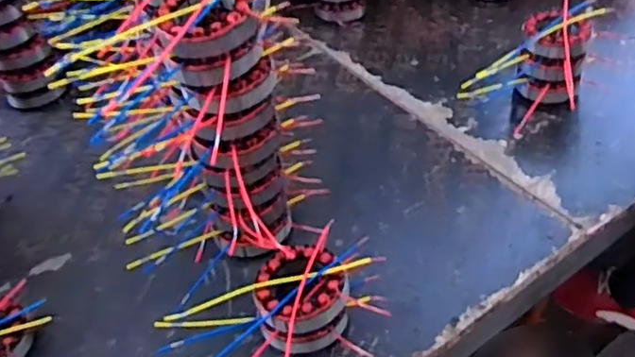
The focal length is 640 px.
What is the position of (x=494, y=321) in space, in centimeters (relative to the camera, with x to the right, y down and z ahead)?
(18.3, 14.6, 65.3)

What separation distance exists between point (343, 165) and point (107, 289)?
0.311 meters

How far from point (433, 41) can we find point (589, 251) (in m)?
0.436

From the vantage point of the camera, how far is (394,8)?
3.611ft

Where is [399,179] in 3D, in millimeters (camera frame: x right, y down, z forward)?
(102, 1, 779)

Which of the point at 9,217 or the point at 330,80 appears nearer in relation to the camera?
the point at 9,217

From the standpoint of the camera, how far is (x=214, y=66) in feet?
1.837

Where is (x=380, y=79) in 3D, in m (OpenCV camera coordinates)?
(0.094, -0.145, 0.929)

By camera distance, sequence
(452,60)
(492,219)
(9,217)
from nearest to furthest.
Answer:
(492,219)
(9,217)
(452,60)

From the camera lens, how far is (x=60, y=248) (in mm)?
782

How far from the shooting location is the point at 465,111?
84.8 cm

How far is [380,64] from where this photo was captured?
0.959m

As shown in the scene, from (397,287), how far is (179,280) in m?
0.238

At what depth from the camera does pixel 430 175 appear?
2.549 feet

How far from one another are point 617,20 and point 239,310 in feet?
2.481

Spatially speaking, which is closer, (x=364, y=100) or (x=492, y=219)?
(x=492, y=219)

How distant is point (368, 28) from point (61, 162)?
511 mm

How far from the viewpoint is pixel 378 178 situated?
0.783 meters

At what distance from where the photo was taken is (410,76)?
36.40 inches

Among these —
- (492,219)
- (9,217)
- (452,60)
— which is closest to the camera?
(492,219)

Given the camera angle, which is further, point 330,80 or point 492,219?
point 330,80

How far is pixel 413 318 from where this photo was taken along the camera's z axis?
2.061ft

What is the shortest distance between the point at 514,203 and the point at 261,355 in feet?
1.085
